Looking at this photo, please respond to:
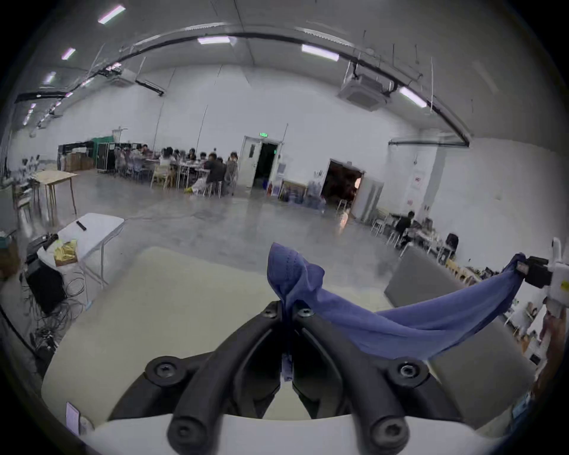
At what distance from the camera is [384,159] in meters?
6.20

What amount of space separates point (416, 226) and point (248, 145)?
658.8cm

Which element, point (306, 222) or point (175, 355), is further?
point (306, 222)

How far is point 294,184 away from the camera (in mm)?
6106

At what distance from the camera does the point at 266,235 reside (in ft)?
9.98

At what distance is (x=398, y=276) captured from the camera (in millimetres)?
1105

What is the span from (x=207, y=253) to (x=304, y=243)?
5.887 ft

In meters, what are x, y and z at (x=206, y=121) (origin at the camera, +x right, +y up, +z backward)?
(-3.154, 4.285, -5.483)

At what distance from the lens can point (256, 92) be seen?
5.18 m

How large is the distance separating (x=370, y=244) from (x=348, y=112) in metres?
5.34

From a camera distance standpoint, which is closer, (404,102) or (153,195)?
(153,195)

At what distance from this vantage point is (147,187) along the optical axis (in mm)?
3706

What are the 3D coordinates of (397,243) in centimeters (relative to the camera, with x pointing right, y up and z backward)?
(343.3, -49.0, -440.1)

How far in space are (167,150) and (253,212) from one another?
319.7 centimetres

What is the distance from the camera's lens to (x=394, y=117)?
545.0 cm

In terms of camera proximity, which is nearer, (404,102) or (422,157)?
(404,102)

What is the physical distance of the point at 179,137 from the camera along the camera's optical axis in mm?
5587
